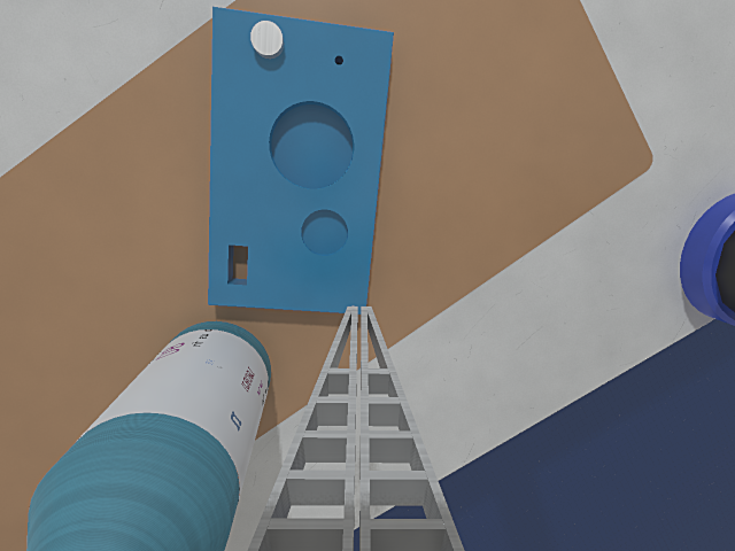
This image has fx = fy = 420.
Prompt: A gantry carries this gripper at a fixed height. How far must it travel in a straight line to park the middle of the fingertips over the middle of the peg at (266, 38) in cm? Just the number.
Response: 11.4

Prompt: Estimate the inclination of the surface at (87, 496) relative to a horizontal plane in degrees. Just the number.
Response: 59

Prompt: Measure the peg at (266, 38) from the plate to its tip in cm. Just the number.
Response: 0.7

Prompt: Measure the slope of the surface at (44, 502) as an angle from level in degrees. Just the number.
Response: 59

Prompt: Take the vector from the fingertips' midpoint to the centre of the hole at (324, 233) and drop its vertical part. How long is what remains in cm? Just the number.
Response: 1.4

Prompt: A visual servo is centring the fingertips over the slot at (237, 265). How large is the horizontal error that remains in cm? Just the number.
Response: 6.0

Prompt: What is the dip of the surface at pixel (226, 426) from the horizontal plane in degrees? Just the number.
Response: 90

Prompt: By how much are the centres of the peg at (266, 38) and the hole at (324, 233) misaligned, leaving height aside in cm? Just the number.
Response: 10.1

